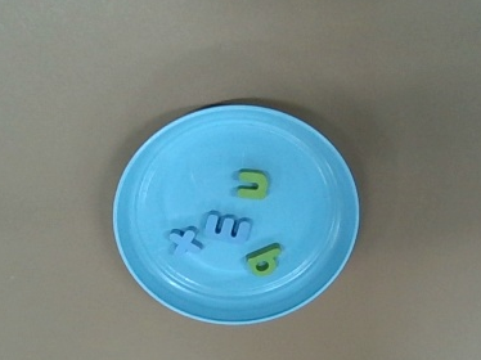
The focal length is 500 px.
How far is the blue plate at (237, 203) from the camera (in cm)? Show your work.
Real span ≈ 19.8 cm
Edge pixels: (113, 214), (358, 214)
Apparent span = 358 - 113 = 245 px
Depth = focal length · real span / apparent span = 500 · 19.8 / 245 = 40.4 cm
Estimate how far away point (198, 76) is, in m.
0.376
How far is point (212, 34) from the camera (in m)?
0.364
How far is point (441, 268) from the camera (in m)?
0.485
